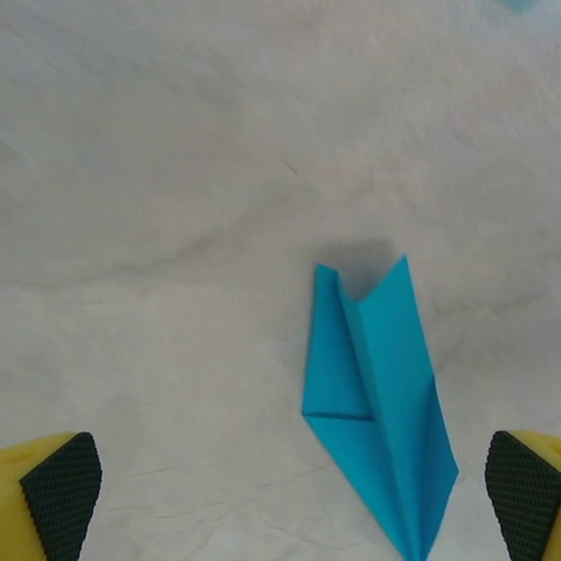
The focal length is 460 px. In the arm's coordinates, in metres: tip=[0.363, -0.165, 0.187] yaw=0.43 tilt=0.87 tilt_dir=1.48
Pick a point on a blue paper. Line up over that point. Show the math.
Blue paper: at (371, 406)
Spot straight below the gripper: (124, 428)
Gap right in the picture ≈ 0.152 m
Gap up in the picture ≈ 0.010 m
Picture right, in the arm's axes = (cos(yaw), sin(yaw)) = (cos(0.43), sin(0.43)) = (0.909, 0.417)
Picture up, in the arm's axes = (-sin(yaw), cos(yaw)) = (-0.417, 0.909)
Move = gap right · picture right + gap up · picture up = 0.152 · (0.909, 0.417) + 0.010 · (-0.417, 0.909) = (0.134, 0.072) m
Goal = tip + move = (0.363, -0.165) + (0.134, 0.072) = (0.497, -0.093) m
Length of the move = √(0.134² + 0.072²) = 0.152 m
Lined up already (within 0.02 m)? 0.152 ≥ 0.02, so no
